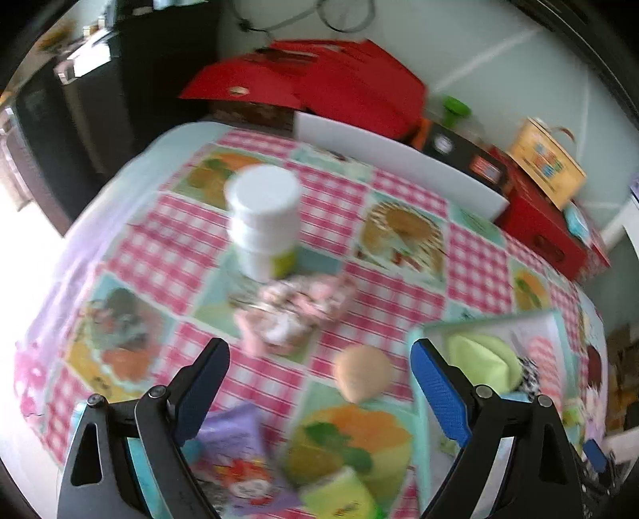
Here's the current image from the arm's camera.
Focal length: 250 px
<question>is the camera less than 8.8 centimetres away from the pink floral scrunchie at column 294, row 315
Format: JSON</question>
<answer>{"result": false}</answer>
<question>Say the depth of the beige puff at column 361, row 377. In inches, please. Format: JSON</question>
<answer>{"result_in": 7.4}</answer>
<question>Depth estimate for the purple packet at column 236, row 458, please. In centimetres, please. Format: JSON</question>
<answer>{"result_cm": 14.1}</answer>
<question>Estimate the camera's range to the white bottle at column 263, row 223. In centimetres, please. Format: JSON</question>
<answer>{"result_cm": 15.6}</answer>
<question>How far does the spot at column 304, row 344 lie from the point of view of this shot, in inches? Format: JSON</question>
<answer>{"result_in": 8.3}</answer>
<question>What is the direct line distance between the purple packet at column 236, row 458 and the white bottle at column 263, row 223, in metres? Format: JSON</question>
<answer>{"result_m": 0.177}</answer>
